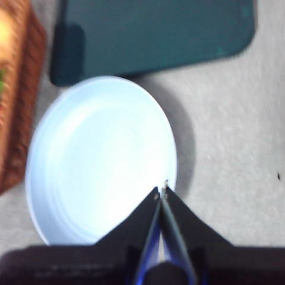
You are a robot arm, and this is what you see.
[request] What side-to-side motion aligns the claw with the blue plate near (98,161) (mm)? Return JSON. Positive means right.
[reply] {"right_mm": -75}
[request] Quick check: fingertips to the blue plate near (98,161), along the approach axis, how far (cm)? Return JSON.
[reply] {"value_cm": 18.0}
